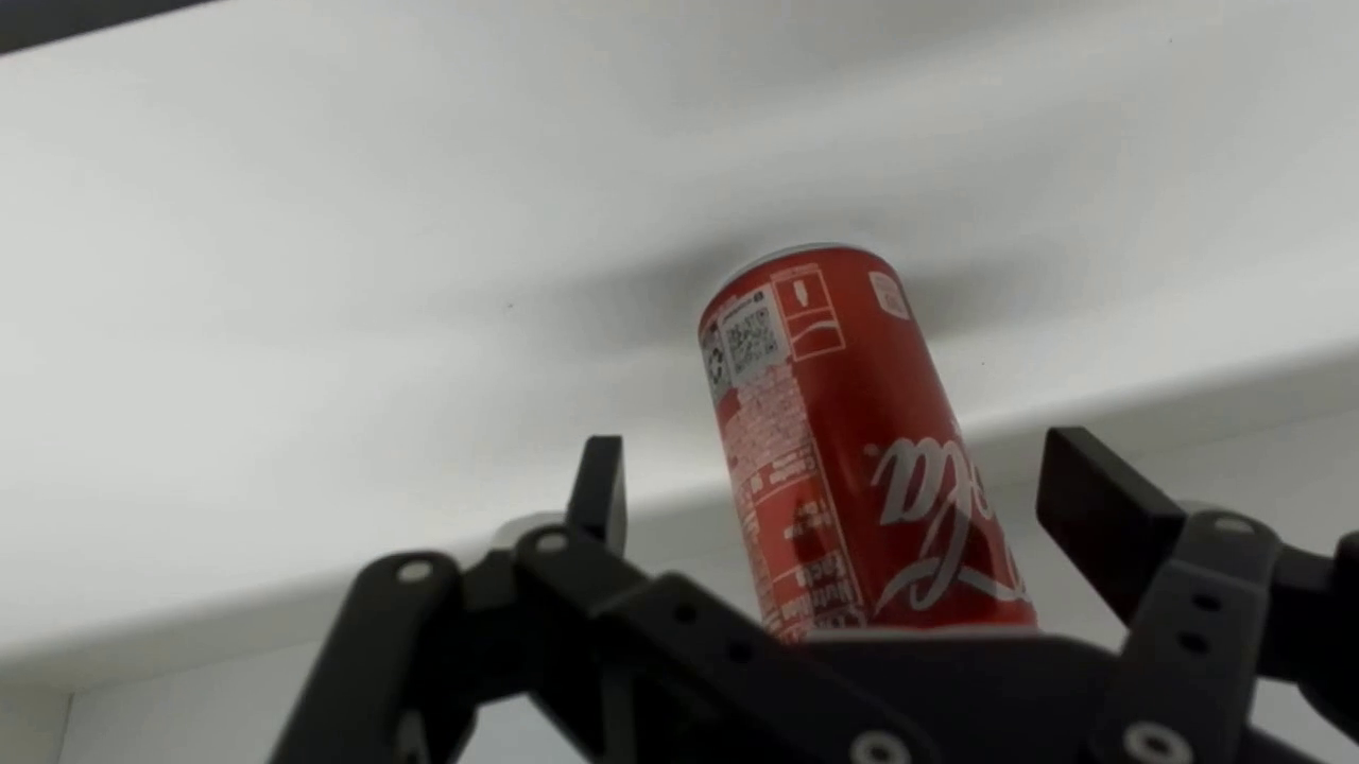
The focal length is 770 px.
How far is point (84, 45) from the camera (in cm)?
12.2
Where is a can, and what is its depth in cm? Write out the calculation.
Pixel: (848, 423)
Endpoints: (737, 508), (955, 419)
Span in pixels = √((955 − 737)² + (508 − 419)²) = 235 px
True span ≈ 5.5 cm
Distance from the camera = focal length × true span ÷ span in pixels = 770 × 5.5 ÷ 235 = 18.0 cm
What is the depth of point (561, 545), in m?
0.114
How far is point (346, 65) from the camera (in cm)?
13.3
